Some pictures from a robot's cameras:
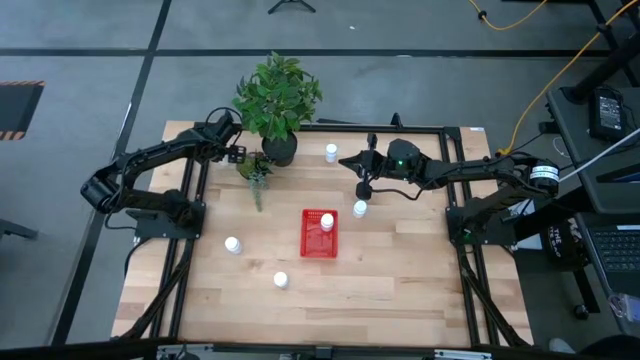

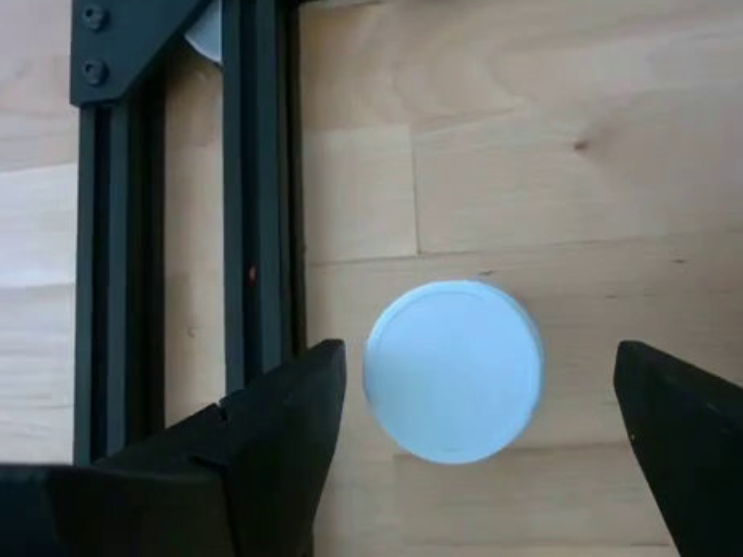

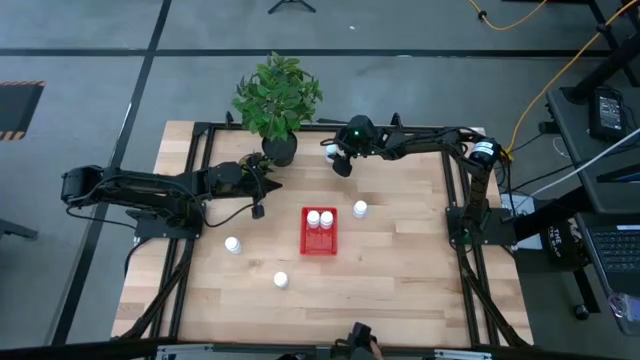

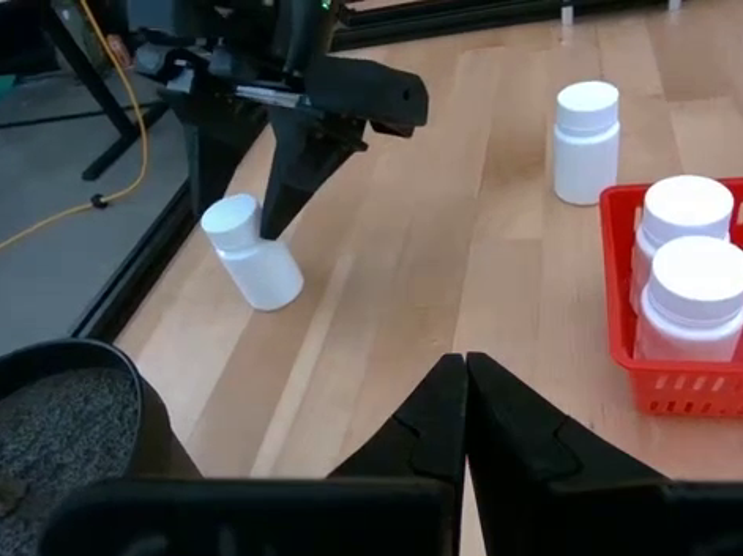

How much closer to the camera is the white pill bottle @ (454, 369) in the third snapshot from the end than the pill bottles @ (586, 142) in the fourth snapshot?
0.204 meters
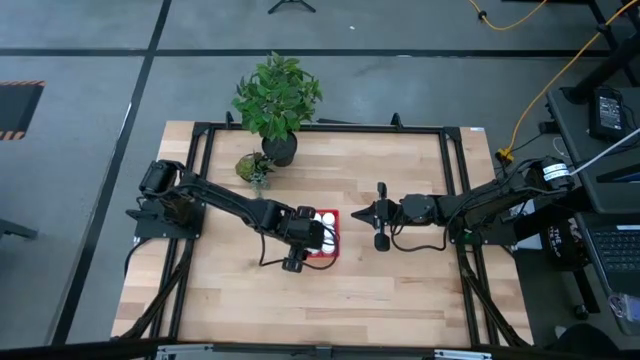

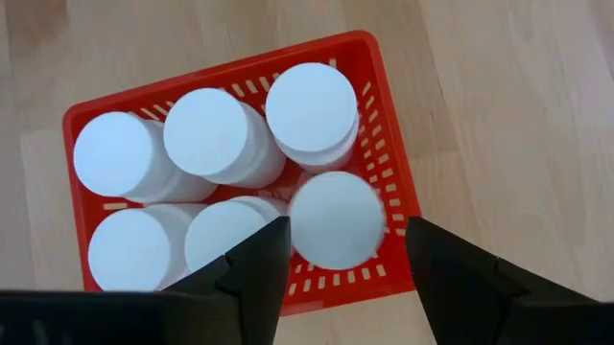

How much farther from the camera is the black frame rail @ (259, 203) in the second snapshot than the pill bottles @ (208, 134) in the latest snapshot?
0.045 meters
